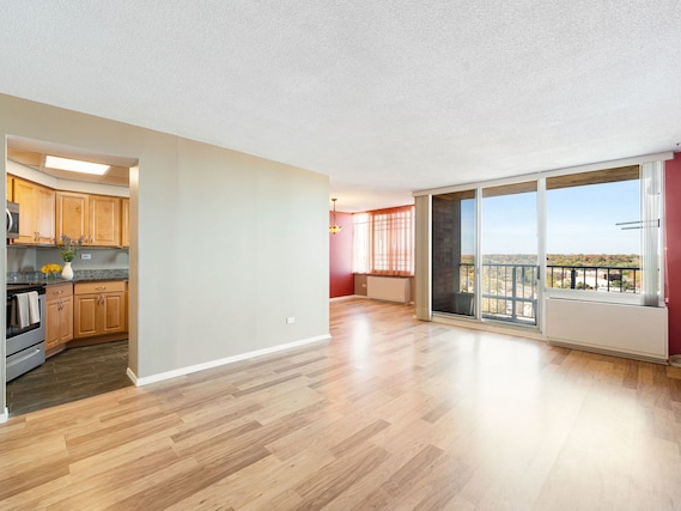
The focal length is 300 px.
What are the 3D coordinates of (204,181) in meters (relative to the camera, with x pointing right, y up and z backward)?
(-1.62, 0.87, -3.50)

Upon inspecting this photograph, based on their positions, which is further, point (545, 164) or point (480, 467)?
point (545, 164)

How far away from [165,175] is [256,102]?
4.65ft

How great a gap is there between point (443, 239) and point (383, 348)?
2953 millimetres

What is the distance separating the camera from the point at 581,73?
222cm

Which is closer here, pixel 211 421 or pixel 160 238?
pixel 211 421

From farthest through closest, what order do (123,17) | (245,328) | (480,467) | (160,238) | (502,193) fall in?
(502,193) → (245,328) → (160,238) → (480,467) → (123,17)

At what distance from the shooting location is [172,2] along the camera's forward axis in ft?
5.01

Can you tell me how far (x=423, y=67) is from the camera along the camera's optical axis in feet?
6.92

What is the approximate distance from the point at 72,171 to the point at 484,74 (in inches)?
203

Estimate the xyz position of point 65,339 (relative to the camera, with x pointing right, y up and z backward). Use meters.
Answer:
(-3.81, -1.16, -4.01)

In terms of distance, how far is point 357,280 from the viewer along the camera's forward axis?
366 inches

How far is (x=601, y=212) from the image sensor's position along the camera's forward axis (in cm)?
460

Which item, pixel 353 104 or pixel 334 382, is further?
pixel 334 382

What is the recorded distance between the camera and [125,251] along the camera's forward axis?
17.3ft

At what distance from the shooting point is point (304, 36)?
179cm

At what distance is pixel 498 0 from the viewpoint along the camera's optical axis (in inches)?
61.8

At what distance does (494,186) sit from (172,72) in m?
5.14

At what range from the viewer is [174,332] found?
3.26 metres

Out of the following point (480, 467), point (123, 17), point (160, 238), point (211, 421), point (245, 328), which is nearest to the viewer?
point (123, 17)

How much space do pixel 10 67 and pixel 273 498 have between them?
3307 mm

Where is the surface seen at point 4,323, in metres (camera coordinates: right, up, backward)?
(-2.77, -0.56, -2.37)

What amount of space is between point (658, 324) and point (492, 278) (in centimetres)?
217
